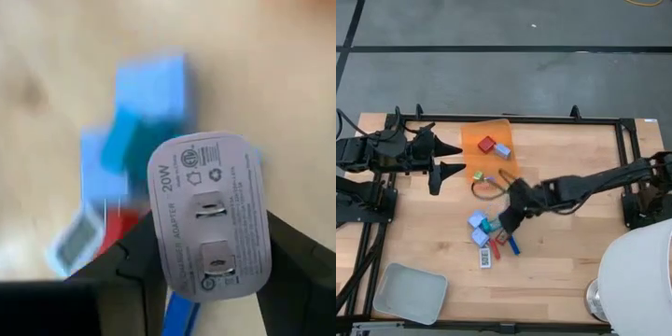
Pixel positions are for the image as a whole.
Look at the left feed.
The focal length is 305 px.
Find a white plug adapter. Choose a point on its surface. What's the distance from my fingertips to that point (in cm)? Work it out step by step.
Where the fingertips would meet: at (210, 217), depth: about 10.9 cm
White plug adapter: at (209, 216), depth: about 7.2 cm
Ahead = object depth - fingertip depth = 7.2 - 10.9 = -3.7 cm
Right of the fingertips: about -0.4 cm
Down from the fingertips: about -0.6 cm
Distance = sqrt(ahead^2 + right^2 + down^2) = sqrt((-3.7)^2 + (-0.4)^2 + (-0.6)^2) = 3.8 cm
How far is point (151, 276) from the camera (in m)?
0.066
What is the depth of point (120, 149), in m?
0.177
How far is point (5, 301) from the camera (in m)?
0.035
